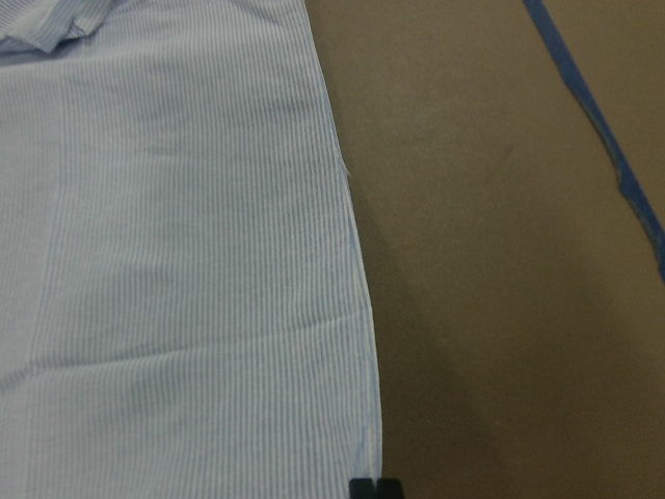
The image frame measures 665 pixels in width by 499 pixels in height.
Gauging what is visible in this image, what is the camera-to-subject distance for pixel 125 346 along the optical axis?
22.1 cm

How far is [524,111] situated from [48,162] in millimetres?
258

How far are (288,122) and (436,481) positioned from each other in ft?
0.61

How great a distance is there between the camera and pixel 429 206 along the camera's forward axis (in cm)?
22.9

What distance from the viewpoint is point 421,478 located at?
18.4cm

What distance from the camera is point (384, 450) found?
0.620 ft

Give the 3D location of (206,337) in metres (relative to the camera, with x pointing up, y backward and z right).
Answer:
(-0.040, -0.217, -0.058)

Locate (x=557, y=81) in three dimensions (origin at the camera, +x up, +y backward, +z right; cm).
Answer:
(8.6, -24.8, 11.6)

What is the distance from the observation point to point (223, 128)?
0.869 ft

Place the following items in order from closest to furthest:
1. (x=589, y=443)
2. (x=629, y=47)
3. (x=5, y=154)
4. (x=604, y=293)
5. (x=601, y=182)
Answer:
(x=589, y=443), (x=604, y=293), (x=601, y=182), (x=629, y=47), (x=5, y=154)

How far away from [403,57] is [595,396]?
19.4 cm

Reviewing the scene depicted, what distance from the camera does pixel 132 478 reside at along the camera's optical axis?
197 millimetres

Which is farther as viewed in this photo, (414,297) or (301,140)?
(301,140)

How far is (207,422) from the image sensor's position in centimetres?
20.2

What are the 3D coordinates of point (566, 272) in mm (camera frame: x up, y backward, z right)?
(-11, -208, 101)

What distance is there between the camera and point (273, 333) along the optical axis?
0.703 ft

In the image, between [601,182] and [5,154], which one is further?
[5,154]

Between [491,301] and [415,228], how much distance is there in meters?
0.05

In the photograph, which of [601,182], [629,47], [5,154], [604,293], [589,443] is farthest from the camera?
[5,154]

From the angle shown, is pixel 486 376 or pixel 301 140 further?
pixel 301 140

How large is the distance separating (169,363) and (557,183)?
0.642 feet

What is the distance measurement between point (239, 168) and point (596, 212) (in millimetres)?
174

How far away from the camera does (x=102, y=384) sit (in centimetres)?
21.3
